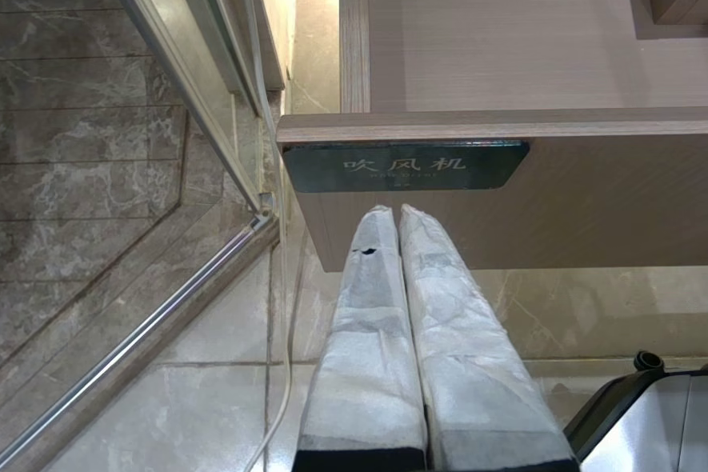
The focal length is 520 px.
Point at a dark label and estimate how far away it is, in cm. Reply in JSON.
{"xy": [406, 166], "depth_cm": 22.0}
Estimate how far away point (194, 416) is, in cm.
56.8
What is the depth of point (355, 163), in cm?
21.5
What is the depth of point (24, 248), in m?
0.599
